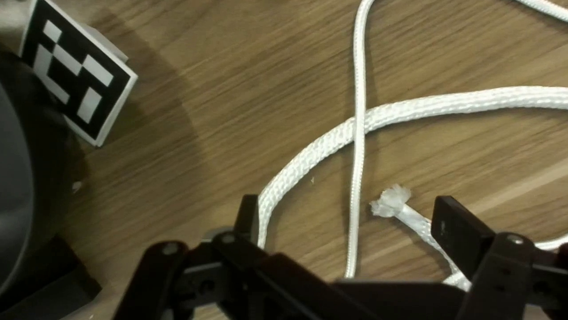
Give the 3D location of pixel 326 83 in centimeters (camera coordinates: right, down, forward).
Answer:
(2.7, -5.2, 21.6)

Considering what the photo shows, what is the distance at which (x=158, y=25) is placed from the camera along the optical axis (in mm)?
206

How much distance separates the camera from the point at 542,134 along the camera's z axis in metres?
0.227

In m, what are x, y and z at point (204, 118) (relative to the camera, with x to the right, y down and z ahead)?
(-0.054, -0.029, 0.219)

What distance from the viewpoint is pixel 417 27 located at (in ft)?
0.688

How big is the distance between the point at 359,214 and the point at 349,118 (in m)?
0.071

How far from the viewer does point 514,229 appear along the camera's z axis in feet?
0.795

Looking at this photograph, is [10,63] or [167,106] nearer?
[10,63]

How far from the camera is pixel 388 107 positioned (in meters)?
0.214

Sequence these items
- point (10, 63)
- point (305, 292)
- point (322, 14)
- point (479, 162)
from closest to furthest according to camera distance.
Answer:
point (305, 292), point (10, 63), point (322, 14), point (479, 162)

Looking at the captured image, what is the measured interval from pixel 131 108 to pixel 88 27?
5.4 cm

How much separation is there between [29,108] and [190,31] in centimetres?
9.9

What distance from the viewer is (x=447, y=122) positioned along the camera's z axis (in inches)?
8.79

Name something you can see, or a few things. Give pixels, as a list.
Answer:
- thin cord (359, 178)

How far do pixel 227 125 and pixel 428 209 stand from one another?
15.6 cm

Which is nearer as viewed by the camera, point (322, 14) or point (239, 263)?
point (239, 263)

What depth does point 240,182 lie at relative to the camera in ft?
0.752

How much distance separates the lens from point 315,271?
0.246 metres
